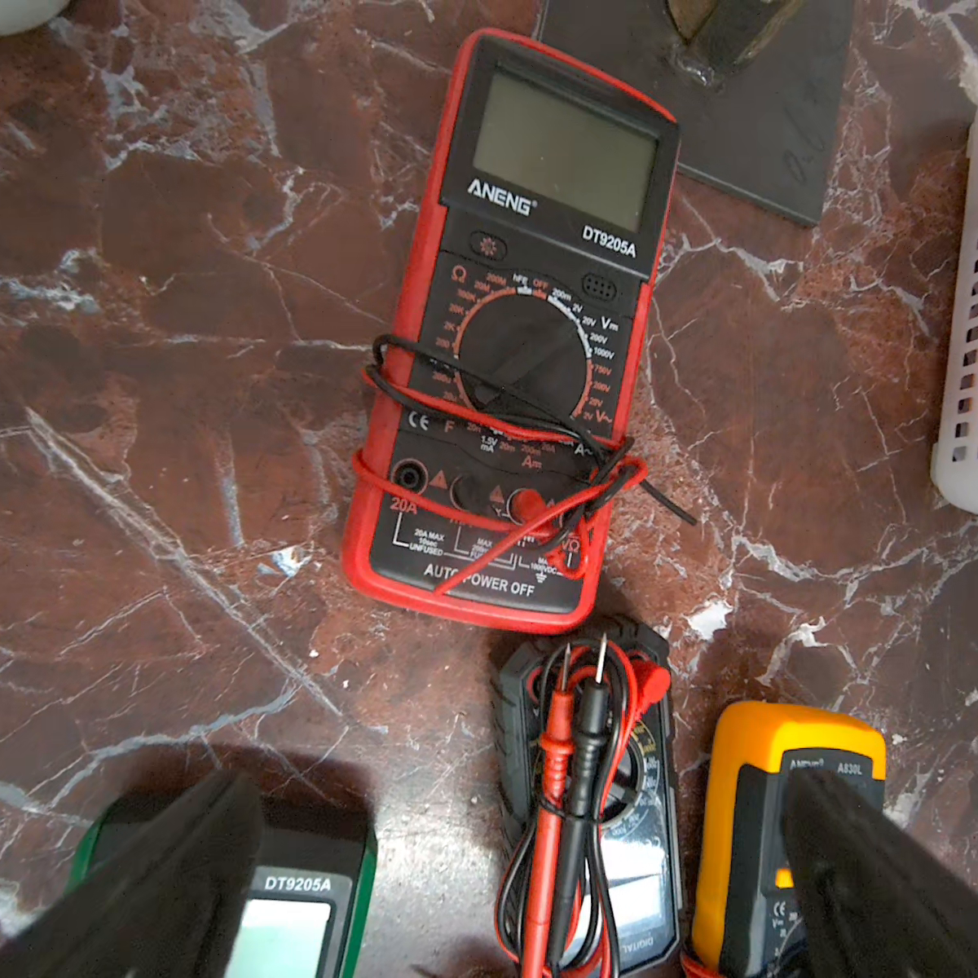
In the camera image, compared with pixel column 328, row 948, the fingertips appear higher.
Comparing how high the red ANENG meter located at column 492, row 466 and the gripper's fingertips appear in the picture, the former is higher.
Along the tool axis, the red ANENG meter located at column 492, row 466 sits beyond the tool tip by 9.9 cm.
